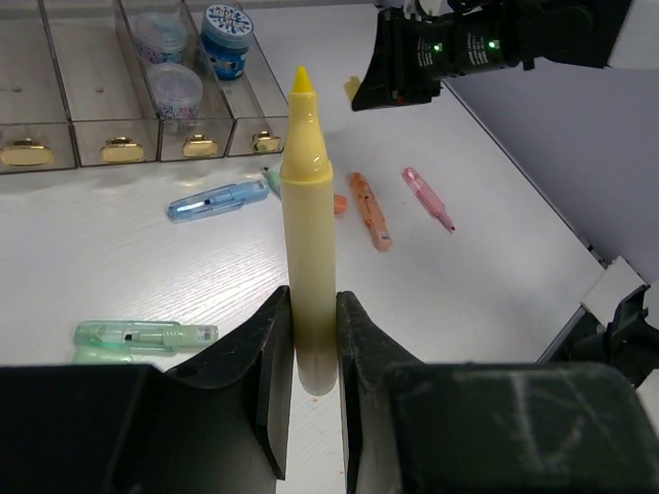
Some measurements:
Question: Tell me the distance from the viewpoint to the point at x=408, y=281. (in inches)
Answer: 20.2 inches

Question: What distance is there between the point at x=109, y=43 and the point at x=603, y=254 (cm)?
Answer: 87.1 centimeters

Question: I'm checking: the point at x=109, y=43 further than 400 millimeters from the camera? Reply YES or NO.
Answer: YES

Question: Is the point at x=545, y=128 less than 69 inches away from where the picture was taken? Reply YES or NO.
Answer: YES

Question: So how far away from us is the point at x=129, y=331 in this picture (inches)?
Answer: 13.8 inches

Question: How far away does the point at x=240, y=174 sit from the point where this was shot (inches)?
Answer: 19.3 inches

